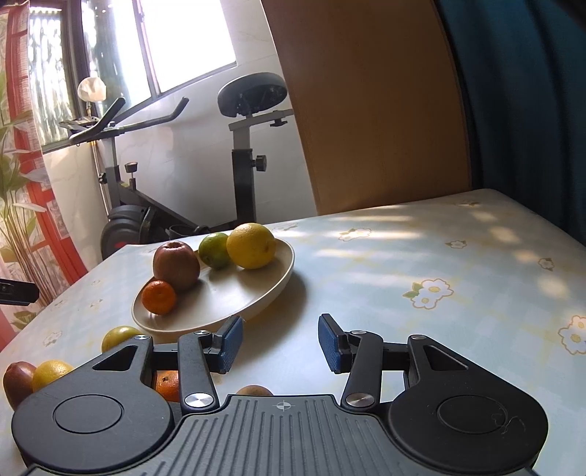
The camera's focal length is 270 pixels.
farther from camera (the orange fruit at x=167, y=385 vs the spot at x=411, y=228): The spot at x=411, y=228.
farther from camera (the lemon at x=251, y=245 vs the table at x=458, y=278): The lemon.
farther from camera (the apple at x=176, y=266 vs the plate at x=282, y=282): The apple.
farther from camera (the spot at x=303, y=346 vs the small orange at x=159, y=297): The small orange at x=159, y=297.
